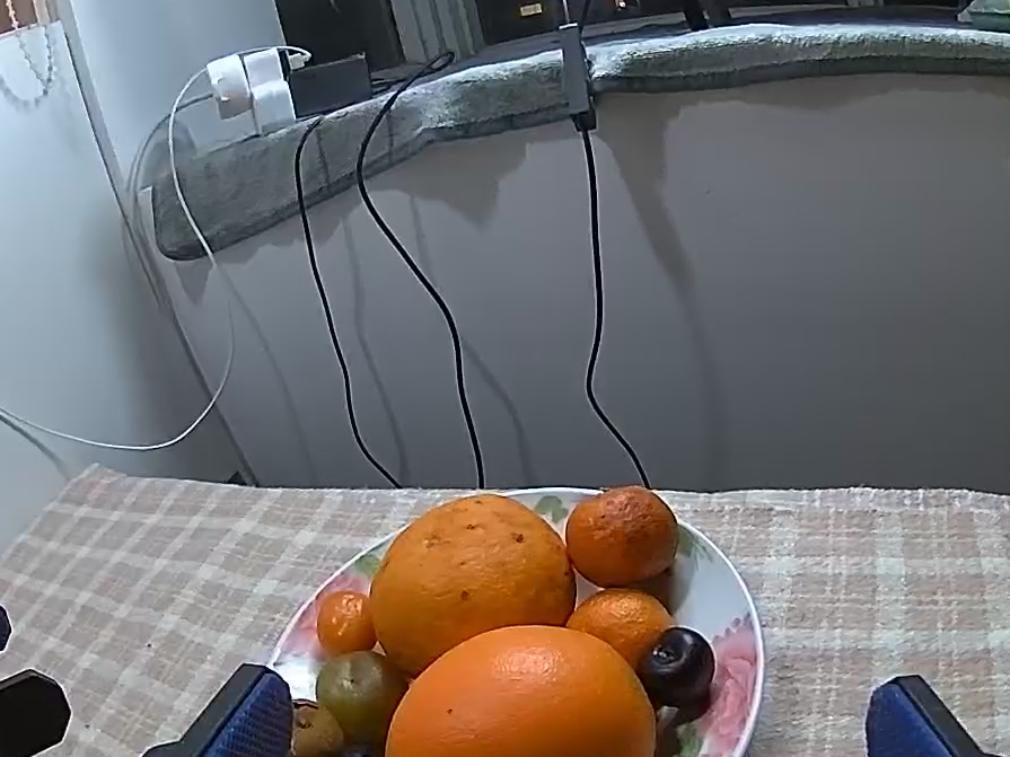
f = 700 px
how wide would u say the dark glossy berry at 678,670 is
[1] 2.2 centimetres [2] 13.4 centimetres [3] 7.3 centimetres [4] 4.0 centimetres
1
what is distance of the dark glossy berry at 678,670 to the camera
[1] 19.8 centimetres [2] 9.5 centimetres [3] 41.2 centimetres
1
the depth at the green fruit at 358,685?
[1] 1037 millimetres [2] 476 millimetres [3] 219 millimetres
3
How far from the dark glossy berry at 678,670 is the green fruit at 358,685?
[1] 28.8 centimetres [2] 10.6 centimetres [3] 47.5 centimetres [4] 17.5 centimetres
2
